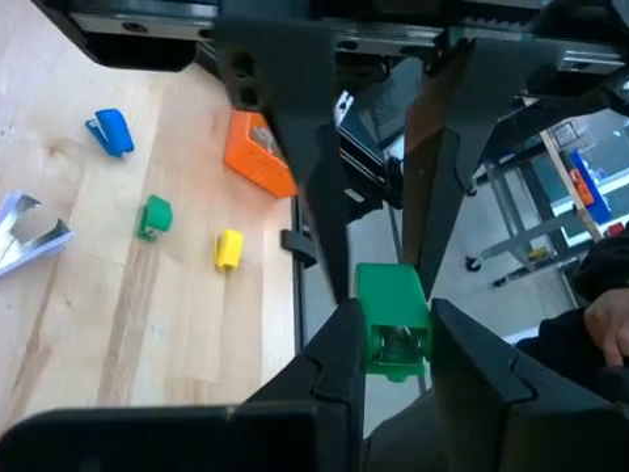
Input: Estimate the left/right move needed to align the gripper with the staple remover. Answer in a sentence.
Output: The arm's lateral step to align the jaws with the staple remover is 23.1 cm to the left.
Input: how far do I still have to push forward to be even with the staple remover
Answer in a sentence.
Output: The remaining forward travel before the fingers are even with the staple remover is 15.7 cm.
